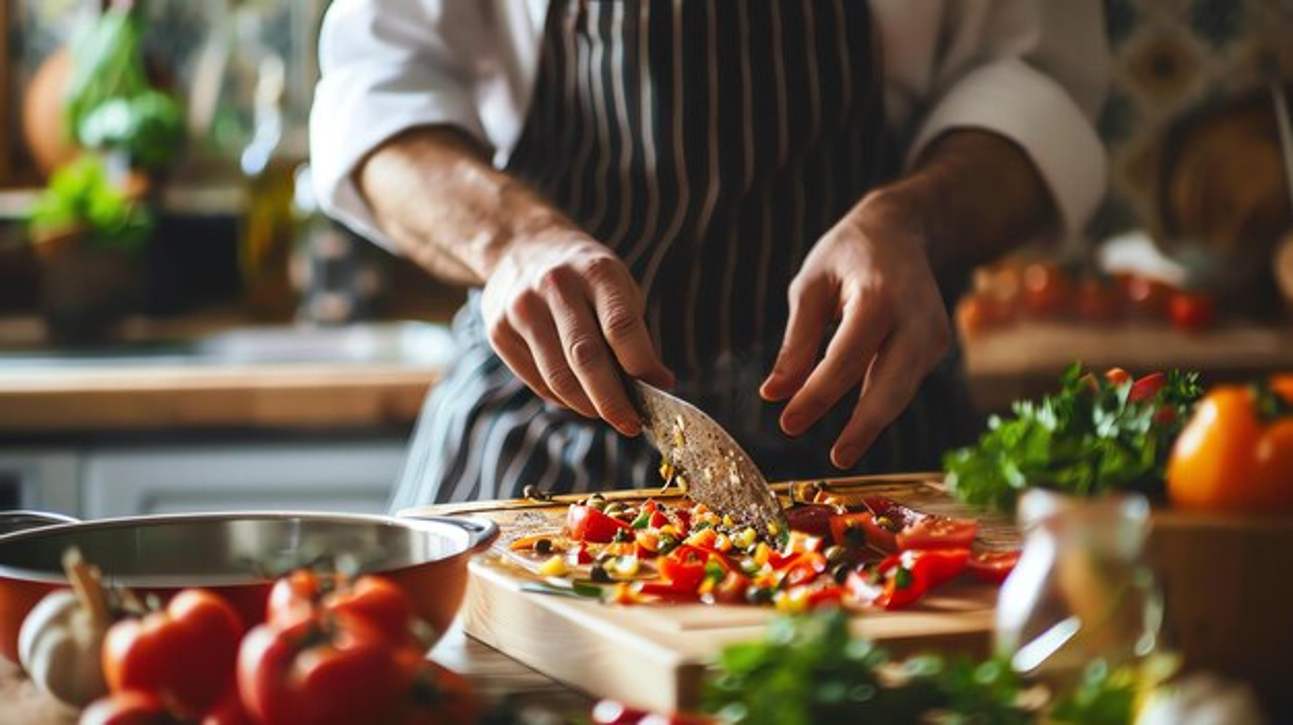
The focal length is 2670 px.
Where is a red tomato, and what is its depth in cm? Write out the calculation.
Pixel: (374, 608)
Edges: (333, 591), (412, 624)
Span in pixels = √((412 − 333)² + (624 − 591)²) = 86 px
Actual span ≈ 4.1 cm
Depth = focal length × actual span / span in pixels = 2670 × 4.1 / 86 = 127.3 cm
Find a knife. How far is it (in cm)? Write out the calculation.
Pixel: (707, 461)
Edges: (624, 376), (783, 536)
Span in pixels = √((783 − 624)² + (536 − 376)²) = 226 px
Actual span ≈ 14.5 cm
Depth = focal length × actual span / span in pixels = 2670 × 14.5 / 226 = 171.3 cm
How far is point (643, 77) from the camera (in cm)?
208.7
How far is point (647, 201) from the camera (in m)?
2.090
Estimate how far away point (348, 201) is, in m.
2.128
